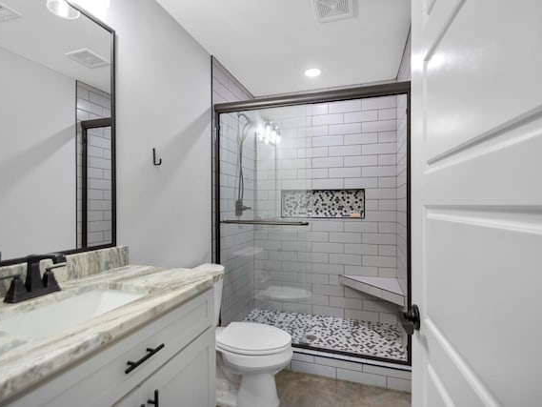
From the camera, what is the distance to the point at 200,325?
3.87ft

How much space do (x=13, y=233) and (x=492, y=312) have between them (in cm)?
140

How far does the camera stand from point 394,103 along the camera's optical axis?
3.01 metres

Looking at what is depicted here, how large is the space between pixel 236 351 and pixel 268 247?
959 millimetres

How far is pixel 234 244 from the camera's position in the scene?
2.56 metres

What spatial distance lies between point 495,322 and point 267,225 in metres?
2.03

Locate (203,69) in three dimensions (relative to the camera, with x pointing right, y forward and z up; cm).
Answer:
(-55, 236, 110)

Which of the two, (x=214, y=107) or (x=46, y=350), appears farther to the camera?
(x=214, y=107)

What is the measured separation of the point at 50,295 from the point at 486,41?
4.44ft

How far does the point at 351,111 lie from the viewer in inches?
124

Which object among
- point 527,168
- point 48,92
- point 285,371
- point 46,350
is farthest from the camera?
point 285,371

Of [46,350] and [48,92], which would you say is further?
[48,92]

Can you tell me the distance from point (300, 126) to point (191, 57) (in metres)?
1.01

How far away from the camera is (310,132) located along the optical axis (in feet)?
8.56

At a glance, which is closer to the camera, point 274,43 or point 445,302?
point 445,302

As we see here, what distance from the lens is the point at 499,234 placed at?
48 cm

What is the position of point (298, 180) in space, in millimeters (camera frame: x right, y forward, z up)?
(231, 2471, 192)

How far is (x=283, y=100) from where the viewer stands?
2378 mm

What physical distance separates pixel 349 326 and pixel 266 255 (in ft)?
3.88

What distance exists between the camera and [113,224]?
147 centimetres

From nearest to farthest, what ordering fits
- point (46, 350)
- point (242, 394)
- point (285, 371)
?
point (46, 350)
point (242, 394)
point (285, 371)

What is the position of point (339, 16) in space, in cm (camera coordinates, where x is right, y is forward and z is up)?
(46, 198, 125)

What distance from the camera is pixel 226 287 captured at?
2.49m
